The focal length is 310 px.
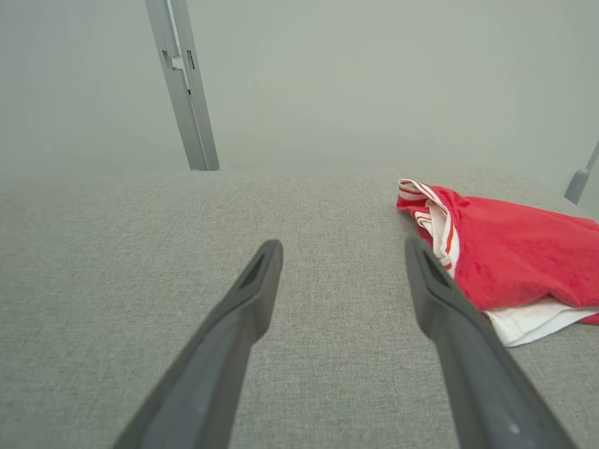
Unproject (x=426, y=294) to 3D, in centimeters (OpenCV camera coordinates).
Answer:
(3.4, 1.9, 8.0)

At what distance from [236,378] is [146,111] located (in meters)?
0.79

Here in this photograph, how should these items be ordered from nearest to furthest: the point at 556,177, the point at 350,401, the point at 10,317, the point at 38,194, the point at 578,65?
the point at 350,401 < the point at 10,317 < the point at 38,194 < the point at 578,65 < the point at 556,177

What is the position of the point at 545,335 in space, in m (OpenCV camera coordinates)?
(0.173, 0.079, 0.197)

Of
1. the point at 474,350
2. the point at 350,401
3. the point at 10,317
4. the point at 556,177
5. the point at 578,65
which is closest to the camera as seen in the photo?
the point at 474,350

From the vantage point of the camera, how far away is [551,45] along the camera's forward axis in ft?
1.88

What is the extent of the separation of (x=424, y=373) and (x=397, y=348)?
22mm

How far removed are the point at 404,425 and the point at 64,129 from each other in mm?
911

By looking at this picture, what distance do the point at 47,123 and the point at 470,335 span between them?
3.155ft

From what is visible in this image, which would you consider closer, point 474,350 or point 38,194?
point 474,350

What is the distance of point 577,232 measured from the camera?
9.61 inches

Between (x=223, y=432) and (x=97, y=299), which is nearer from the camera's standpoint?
(x=223, y=432)

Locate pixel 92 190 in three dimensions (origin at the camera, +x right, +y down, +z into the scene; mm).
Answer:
(-264, -43, 419)

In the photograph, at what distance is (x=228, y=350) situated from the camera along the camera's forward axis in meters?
0.07

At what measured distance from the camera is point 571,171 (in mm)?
714

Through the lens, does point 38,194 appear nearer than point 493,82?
Yes

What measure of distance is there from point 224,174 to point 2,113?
671 mm

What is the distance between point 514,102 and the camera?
63.9 centimetres

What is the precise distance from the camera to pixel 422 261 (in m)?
0.09

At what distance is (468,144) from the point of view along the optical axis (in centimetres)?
70.0

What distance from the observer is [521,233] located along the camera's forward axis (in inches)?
9.88

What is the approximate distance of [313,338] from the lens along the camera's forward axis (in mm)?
211

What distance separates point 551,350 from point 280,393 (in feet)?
0.60
